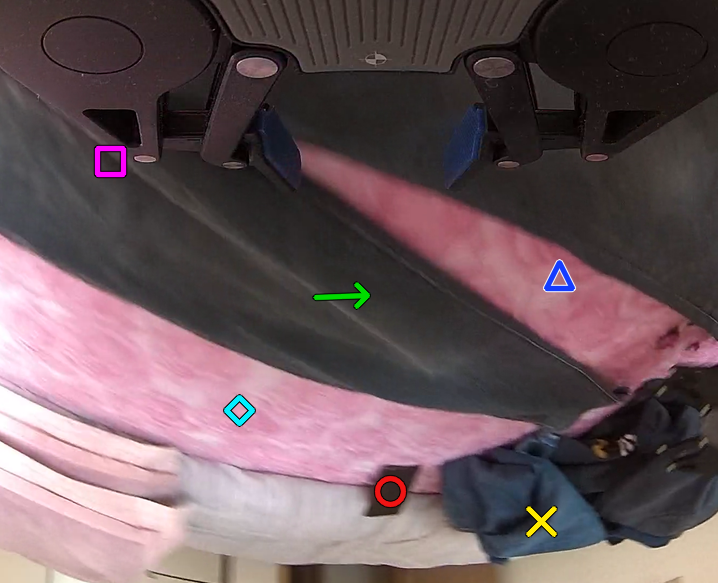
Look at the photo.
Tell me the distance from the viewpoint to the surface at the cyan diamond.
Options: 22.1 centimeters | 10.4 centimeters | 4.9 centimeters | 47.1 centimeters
47.1 centimeters
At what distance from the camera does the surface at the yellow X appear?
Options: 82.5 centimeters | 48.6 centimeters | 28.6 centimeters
48.6 centimeters
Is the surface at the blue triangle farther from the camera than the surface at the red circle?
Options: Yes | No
No
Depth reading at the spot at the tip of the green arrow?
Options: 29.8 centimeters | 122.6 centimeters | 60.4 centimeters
29.8 centimeters
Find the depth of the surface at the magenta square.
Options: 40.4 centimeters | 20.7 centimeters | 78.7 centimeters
20.7 centimeters
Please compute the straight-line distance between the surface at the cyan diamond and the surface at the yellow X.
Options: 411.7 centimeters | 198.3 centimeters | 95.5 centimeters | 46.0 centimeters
46.0 centimeters
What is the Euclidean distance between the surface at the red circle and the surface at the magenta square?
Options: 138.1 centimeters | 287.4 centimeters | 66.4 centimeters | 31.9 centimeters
66.4 centimeters
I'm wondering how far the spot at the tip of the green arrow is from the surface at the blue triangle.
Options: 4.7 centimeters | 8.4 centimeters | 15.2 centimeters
15.2 centimeters
